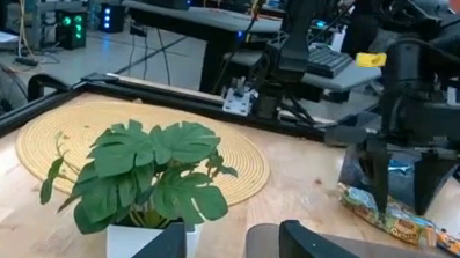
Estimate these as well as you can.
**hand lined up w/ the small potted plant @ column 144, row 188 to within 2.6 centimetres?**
No.

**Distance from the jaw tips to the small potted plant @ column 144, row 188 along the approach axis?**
4.7 inches.

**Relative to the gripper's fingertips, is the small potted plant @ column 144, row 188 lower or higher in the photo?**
Higher.

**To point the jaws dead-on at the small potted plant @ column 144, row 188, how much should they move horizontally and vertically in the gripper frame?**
Left 1.7 inches / down 1.4 inches.

